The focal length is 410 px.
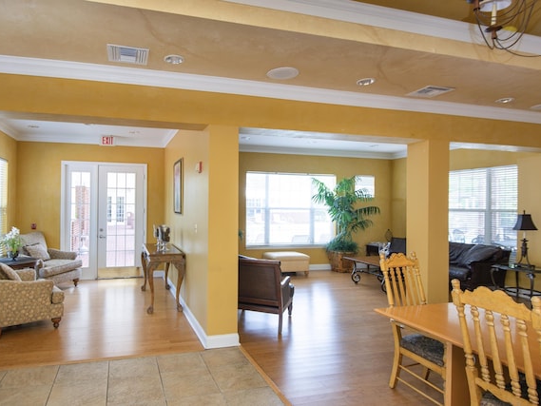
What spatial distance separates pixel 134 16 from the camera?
2573mm

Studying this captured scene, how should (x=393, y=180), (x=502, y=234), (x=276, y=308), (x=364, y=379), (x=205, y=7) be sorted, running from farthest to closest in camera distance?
(x=393, y=180) → (x=502, y=234) → (x=276, y=308) → (x=364, y=379) → (x=205, y=7)

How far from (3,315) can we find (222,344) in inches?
91.2

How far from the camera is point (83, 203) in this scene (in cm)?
761

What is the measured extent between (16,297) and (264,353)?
2.70m

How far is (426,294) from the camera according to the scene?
4578 millimetres

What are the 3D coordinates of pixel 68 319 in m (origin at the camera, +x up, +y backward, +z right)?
(-1.41, -4.95, -2.42)

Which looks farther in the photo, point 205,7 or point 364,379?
point 364,379

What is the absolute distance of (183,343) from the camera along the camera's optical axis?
13.4ft

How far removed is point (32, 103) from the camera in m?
3.45

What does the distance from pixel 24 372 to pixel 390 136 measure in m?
4.12

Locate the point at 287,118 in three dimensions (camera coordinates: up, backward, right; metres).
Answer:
(0.86, -4.12, 0.17)

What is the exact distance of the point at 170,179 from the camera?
711 centimetres

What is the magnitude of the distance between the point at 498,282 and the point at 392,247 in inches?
93.7

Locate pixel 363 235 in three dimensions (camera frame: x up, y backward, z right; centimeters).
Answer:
(-75, -940, 217)

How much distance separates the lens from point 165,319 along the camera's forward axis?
4.95m

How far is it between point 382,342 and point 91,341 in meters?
2.96

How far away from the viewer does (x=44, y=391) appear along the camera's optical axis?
3038 millimetres

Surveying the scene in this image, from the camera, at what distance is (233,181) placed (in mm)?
4022

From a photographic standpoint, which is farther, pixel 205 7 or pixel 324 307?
pixel 324 307

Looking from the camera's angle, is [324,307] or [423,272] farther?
[324,307]

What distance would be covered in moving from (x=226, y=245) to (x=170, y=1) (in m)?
2.25

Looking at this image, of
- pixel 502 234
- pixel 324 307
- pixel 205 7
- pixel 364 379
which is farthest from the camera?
pixel 502 234
